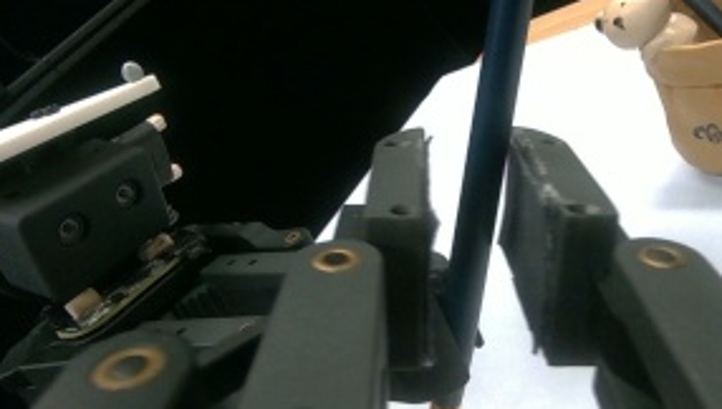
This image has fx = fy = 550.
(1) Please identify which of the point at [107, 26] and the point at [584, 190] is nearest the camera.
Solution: point at [584, 190]
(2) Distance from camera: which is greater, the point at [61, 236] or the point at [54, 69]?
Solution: point at [54, 69]
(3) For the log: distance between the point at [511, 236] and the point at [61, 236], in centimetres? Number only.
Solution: 12.8
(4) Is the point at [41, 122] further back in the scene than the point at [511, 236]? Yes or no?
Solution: yes
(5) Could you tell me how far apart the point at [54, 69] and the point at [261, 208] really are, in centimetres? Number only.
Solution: 46.4
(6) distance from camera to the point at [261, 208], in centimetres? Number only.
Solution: 125.4
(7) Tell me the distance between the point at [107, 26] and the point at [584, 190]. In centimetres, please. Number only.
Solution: 117.1
